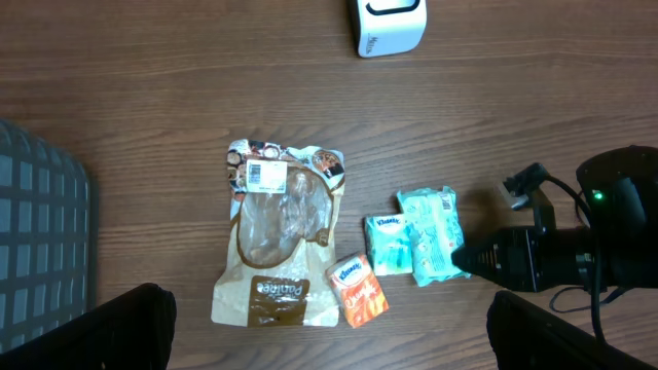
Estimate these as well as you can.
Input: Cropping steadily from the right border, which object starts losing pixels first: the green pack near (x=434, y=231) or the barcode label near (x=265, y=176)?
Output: The green pack.
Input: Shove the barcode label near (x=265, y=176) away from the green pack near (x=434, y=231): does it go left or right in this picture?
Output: Left.
